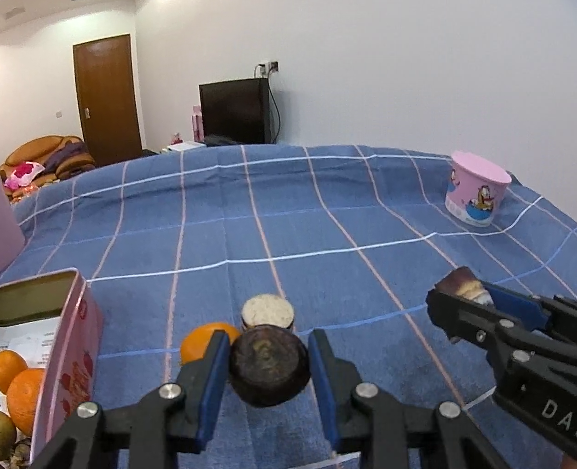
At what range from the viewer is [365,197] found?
1.278ft

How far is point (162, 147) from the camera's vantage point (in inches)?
130.92

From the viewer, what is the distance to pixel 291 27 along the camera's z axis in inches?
50.29

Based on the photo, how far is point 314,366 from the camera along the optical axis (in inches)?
3.81

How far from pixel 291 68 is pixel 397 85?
2.175 feet

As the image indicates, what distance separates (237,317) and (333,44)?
1416 mm

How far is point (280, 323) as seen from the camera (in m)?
0.16

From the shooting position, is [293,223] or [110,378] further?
[293,223]

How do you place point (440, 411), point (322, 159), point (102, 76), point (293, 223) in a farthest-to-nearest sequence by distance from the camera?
point (102, 76) → point (322, 159) → point (293, 223) → point (440, 411)

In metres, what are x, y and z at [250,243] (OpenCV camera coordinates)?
(-0.039, 0.009, 0.284)

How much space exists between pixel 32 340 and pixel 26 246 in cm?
23.1

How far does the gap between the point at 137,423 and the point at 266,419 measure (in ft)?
0.31

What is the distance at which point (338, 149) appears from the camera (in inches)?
16.28

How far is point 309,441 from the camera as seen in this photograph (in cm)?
11.8

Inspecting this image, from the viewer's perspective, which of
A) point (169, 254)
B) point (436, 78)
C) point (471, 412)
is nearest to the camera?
point (471, 412)

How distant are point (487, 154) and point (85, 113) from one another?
4.40 m

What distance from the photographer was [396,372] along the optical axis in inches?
6.12

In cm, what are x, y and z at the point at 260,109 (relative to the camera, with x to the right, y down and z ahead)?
(-14.7, -72.2, 150.4)

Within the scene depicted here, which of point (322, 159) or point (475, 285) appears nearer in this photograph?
point (475, 285)

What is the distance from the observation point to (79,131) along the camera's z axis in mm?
2980

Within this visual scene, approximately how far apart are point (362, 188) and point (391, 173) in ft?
0.20

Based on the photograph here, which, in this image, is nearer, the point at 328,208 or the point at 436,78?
the point at 328,208

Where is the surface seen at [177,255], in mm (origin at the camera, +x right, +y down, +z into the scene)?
(-109, 19, 263)
